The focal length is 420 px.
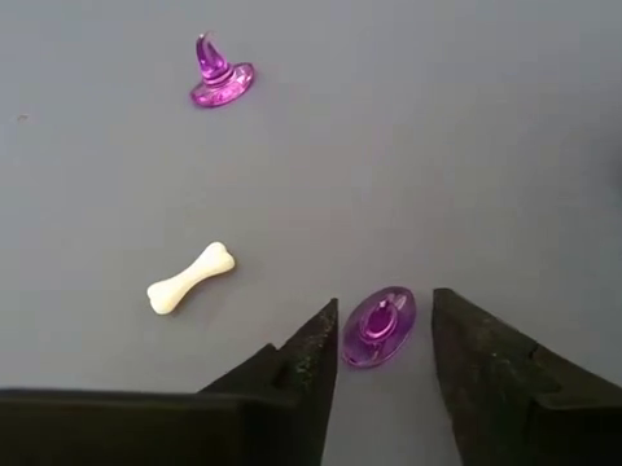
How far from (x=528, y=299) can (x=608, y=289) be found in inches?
0.83

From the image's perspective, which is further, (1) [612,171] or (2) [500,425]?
(1) [612,171]

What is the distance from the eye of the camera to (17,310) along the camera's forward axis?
126 millimetres

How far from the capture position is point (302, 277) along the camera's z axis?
118mm

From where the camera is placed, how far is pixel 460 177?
124 mm

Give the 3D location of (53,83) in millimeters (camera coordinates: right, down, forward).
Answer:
(-97, -57, 163)

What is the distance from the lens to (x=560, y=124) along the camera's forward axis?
0.416ft

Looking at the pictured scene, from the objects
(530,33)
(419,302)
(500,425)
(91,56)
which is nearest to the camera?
(500,425)

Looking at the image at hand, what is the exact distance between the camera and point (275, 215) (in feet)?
0.418

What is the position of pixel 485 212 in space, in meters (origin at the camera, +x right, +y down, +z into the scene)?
(0.050, -0.006, 0.118)

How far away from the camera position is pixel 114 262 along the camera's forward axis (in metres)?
0.128

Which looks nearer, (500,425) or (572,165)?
(500,425)

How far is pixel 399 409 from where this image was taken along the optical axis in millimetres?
101

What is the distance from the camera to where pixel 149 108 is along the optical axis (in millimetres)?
152

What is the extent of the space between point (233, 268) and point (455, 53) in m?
0.105

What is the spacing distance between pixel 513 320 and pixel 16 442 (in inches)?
4.07

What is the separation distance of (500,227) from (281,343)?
0.069 meters

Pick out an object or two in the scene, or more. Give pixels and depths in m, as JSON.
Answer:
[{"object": "small purple witch-hat trinket", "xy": [379, 328], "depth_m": 0.107}, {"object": "white bone", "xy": [192, 280], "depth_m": 0.117}]
